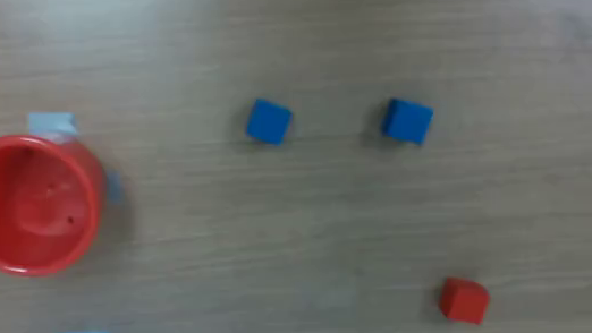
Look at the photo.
1. Would shifting the small red cube near 464,298 to the right, in the camera's view, reduce its clearance from the blue cube near 270,119?
no
2. Scanning the image right to left, which of the red cup or the blue cube near 270,119 would the arm reach last?
the red cup
3. If the hand sits mid-frame, which side of it, left or right, has more room to spare because of the small red cube near 464,298?
left
4. Scanned at equal distance, which of the blue cube near 270,119 or the red cup would fill fewer pixels of a time-of-flight sensor's image?
the blue cube
